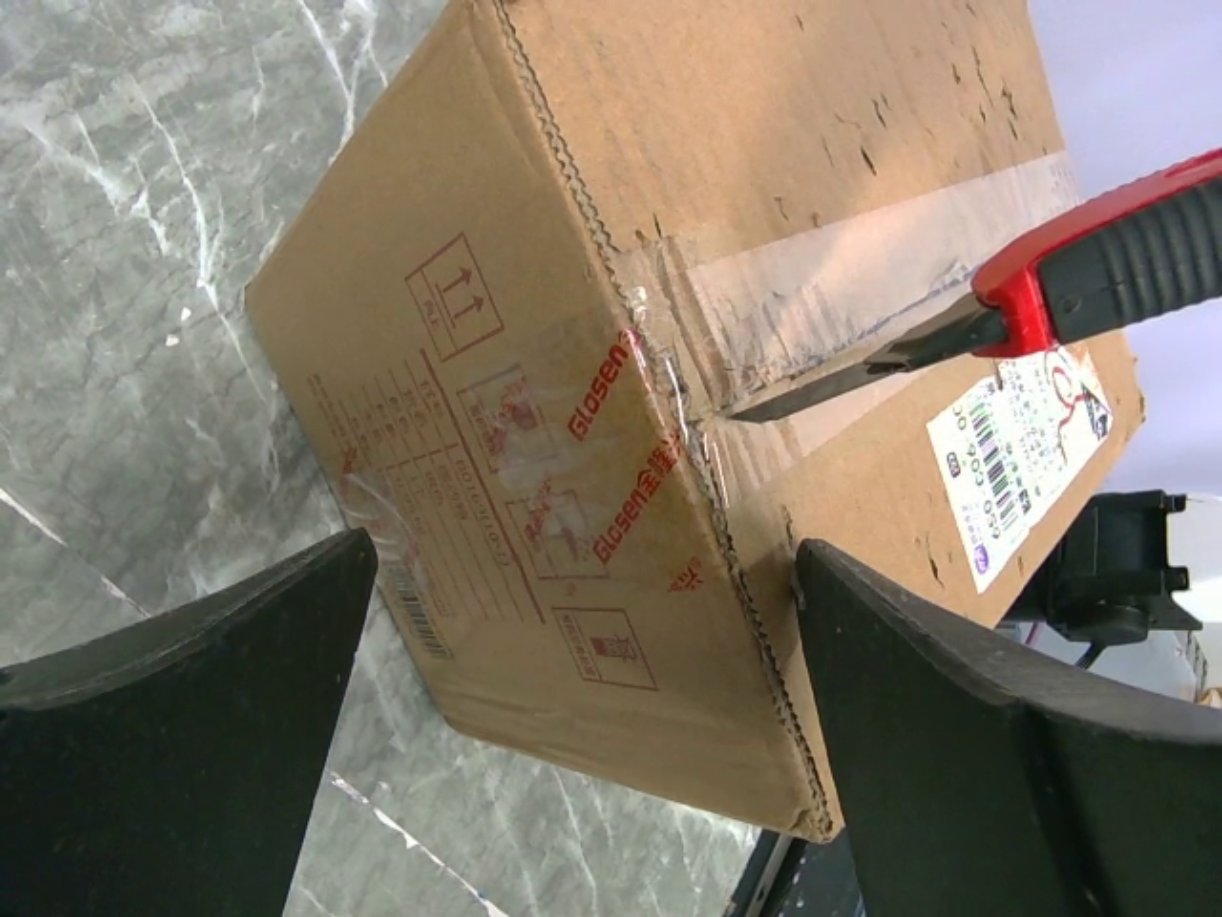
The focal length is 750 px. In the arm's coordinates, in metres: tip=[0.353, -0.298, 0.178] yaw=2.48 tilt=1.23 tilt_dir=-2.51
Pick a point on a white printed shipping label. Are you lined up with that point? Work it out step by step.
White printed shipping label: at (1012, 444)
Where the gripper would land if lowered vertically: (324, 595)
Error right in the picture ≈ 0.142 m
Error up in the picture ≈ 0.044 m
Picture right, in the arm's axes = (cos(yaw), sin(yaw)) = (cos(2.48), sin(2.48)) = (-0.789, 0.614)
Picture up, in the arm's axes = (-sin(yaw), cos(yaw)) = (-0.614, -0.789)
Move = error right × picture right + error up × picture up = 0.142 × (-0.789, 0.614) + 0.044 × (-0.614, -0.789) = (-0.139, 0.052) m
Target = tip + move = (0.353, -0.298) + (-0.139, 0.052) = (0.214, -0.246) m
Length of the move = √((-0.139)² + 0.052²) = 0.148 m
Lined up (within 0.02 m)? 0.148 ≥ 0.02, so no
